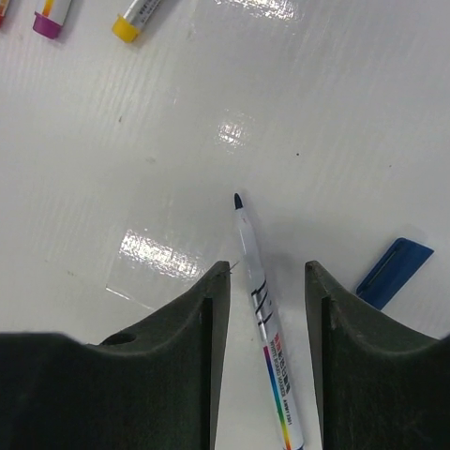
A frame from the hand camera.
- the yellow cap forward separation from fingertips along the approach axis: 82 millimeters.
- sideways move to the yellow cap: Left 60 millimeters.
